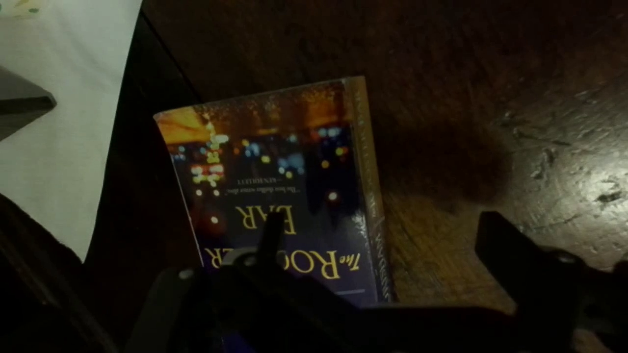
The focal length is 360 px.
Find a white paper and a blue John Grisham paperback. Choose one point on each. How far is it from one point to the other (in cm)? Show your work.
White paper: at (64, 47), depth ≈ 23.4 cm
Blue John Grisham paperback: at (271, 150), depth ≈ 17.5 cm
Offset across the image ≈ 15.9 cm
Depth offset = 23.4 - 17.5 = 5.9 cm
Straight-line distance = √(offset across the image² + depth offset²) = √(15.9² + 5.9²) = 17.0 cm
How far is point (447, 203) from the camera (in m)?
0.19
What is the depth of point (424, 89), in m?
0.17
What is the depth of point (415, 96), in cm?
17.7
